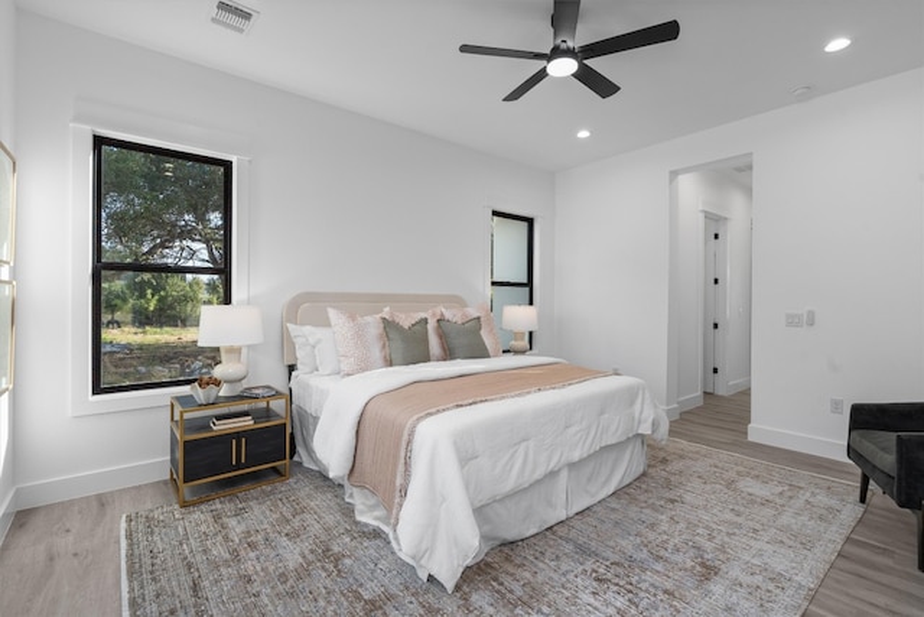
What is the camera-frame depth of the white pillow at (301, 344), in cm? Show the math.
Edges: (296, 324), (308, 372)
Actual size across the view ≈ 37.9 cm
Apparent size = √((308 - 296)² + (372 - 324)²) = 49 px
Focal length ≈ 450 px
Depth = focal length × actual size / apparent size = 450 × 37.9 / 49 = 348.1 cm
